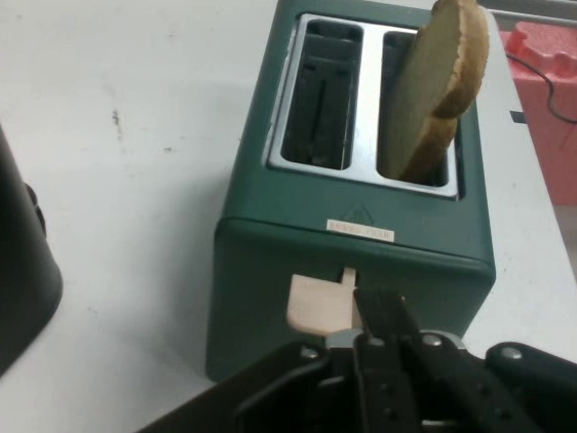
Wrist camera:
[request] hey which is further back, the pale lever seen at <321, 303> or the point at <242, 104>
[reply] I'd go with the point at <242, 104>.
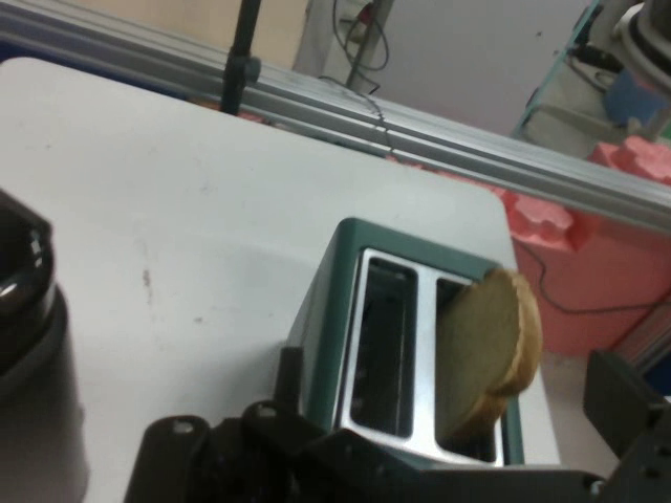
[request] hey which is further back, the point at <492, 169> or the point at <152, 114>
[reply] I'd go with the point at <492, 169>.
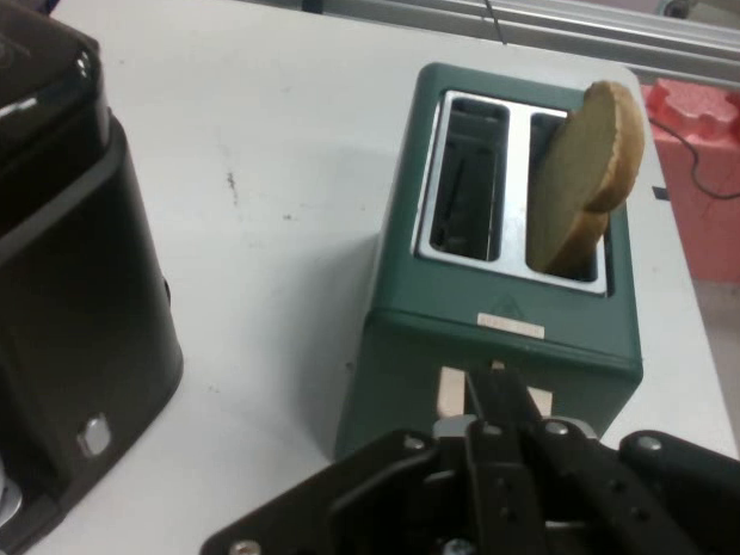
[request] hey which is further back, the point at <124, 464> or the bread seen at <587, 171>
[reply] I'd go with the point at <124, 464>.
